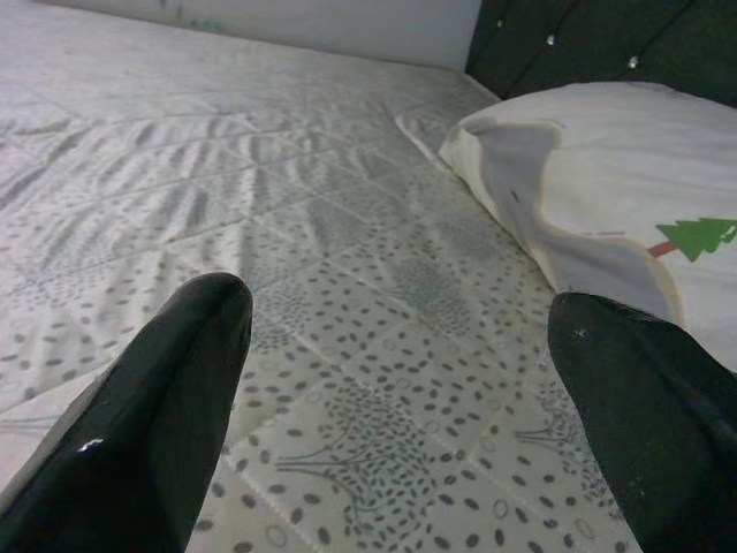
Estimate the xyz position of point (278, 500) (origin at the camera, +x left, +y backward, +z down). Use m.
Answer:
(0.049, -0.239, 0.115)

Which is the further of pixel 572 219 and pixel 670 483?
pixel 572 219

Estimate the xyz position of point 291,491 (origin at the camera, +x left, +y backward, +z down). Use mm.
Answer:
(43, -244, 113)

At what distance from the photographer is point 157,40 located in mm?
1019

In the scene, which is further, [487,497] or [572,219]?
[572,219]

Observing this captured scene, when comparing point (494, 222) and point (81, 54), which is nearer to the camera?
point (494, 222)

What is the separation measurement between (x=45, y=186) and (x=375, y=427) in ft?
1.305

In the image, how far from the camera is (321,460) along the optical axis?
0.263 meters

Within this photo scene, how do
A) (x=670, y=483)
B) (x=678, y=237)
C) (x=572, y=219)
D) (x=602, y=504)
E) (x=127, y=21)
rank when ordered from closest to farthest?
(x=670, y=483) < (x=602, y=504) < (x=678, y=237) < (x=572, y=219) < (x=127, y=21)

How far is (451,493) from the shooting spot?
262mm

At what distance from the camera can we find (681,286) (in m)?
0.319

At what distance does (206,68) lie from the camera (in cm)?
90.7

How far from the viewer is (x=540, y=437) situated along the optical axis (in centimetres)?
30.9

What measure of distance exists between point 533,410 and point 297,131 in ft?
1.772

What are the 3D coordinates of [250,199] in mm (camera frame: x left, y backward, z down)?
(131, -500, -80)

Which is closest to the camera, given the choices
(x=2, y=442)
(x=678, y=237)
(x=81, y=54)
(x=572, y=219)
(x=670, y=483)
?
(x=670, y=483)

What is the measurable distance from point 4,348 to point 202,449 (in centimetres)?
28.7

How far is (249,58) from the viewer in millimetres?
1045

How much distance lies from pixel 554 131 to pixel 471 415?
33.7 cm

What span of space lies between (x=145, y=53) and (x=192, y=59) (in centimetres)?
8.6

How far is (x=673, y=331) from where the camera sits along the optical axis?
0.075m

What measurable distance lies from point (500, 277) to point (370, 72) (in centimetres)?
85.1

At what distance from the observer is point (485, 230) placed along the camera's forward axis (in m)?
0.558
